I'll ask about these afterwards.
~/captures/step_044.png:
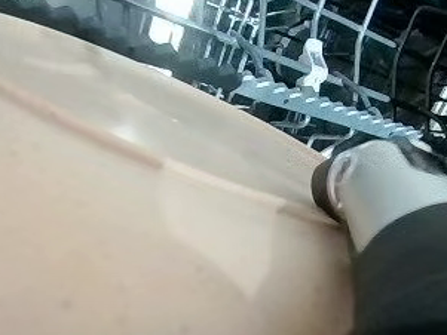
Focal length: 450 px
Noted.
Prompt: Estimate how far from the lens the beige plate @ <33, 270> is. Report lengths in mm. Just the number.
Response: 61

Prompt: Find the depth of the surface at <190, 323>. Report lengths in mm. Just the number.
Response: 64

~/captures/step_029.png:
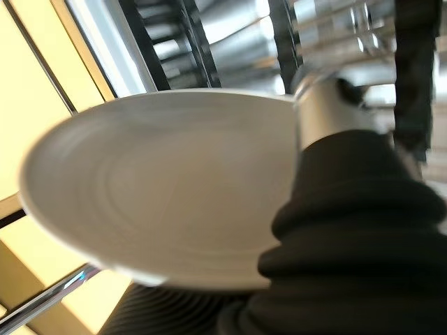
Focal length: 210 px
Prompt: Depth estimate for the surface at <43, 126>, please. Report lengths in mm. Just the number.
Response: 291

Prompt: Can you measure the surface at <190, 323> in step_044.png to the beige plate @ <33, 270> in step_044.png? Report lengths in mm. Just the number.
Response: 23

